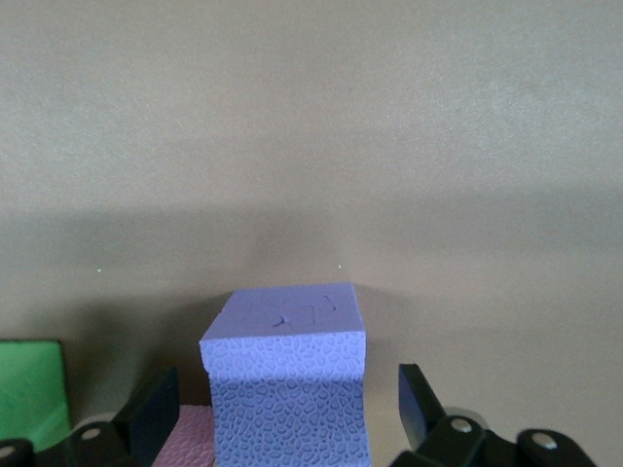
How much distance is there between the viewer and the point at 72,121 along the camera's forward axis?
0.182m

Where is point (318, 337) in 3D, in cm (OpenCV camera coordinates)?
(0.2, 3.4, 12.6)

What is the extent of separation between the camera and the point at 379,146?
18.1cm

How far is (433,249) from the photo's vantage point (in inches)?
7.39

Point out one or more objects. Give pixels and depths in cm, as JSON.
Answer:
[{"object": "purple block", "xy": [288, 384], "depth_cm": 12.9}, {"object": "pink block", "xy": [190, 435], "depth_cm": 18.7}]

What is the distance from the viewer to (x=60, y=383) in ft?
0.652

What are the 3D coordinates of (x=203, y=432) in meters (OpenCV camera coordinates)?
(-0.055, 0.099, 0.188)

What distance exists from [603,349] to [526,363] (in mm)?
40

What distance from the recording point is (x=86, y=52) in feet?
0.581

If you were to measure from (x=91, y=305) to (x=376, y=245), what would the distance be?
151 millimetres

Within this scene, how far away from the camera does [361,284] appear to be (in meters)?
0.191

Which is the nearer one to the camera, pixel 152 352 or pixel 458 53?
pixel 458 53

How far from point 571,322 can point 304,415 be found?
15.1cm

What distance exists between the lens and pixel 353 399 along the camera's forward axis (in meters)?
0.128

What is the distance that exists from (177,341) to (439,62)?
0.189 meters

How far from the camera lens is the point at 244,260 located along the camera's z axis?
0.621 feet
